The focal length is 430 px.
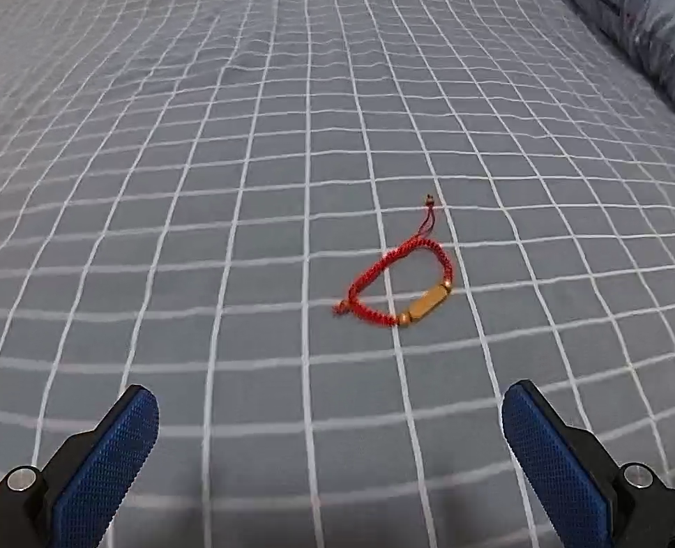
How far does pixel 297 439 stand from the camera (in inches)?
7.55

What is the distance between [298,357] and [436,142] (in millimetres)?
240

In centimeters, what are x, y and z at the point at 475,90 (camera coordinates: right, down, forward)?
(15.8, -20.9, 44.1)

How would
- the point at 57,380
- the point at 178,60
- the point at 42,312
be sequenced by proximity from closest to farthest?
the point at 57,380 → the point at 42,312 → the point at 178,60

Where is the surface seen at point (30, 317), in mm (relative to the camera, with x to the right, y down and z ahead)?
(-200, 29, 227)

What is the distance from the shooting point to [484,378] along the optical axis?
216 millimetres

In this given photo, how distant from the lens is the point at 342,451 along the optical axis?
0.19 m

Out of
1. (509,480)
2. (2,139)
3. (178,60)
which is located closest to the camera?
(509,480)

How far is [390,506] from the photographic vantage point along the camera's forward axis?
0.17 metres

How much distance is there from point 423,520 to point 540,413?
0.365 feet

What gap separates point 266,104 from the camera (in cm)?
39.8

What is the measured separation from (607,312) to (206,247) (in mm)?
270

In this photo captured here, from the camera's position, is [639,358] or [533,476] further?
[639,358]

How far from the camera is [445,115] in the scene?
15.77 inches

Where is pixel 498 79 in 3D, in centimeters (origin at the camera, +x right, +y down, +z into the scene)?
(19.9, -23.8, 46.4)

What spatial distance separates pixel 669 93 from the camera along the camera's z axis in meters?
0.49

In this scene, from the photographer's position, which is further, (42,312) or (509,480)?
(42,312)

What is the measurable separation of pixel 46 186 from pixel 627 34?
2.829 ft

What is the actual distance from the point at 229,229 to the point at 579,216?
26.9cm

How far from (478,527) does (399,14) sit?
0.67m

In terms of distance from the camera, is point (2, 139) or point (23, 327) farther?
point (2, 139)

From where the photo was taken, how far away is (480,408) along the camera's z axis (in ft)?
0.67

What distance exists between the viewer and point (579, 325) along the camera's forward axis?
0.24 m
